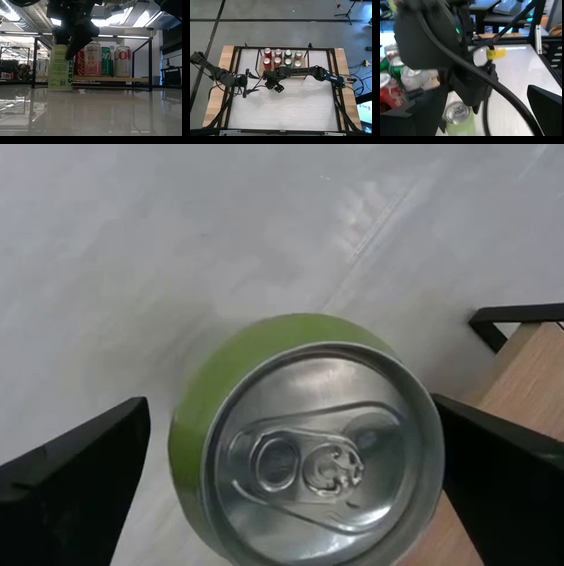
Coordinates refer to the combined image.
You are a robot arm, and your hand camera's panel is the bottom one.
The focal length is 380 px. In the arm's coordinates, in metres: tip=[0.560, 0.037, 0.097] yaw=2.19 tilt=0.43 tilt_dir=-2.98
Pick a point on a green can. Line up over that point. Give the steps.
Green can: pixel (306, 455)
Where the gripper would land: (284, 420)
Offset right in the image ~ -0.003 m
Offset up in the image ~ -0.004 m
Image right, in the arm's axes = (cos(yaw), sin(yaw)) = (cos(2.19), sin(2.19)) = (-0.580, 0.814)
Image up, in the arm's axes = (-sin(yaw), cos(yaw)) = (-0.814, -0.580)
Move = offset right * image right + offset up * image up = -0.003 * (-0.580, 0.814) + (-0.004) * (-0.814, -0.580) = (0.005, 0.000) m
Target = tip + move = (0.560, 0.037) + (0.005, 0.000) = (0.565, 0.037) m
Length of the move = sqrt(0.005**2 + 0.000**2) = 0.005 m
Lined up before moving (within 0.02 m)? 0.005 < 0.02, so yes
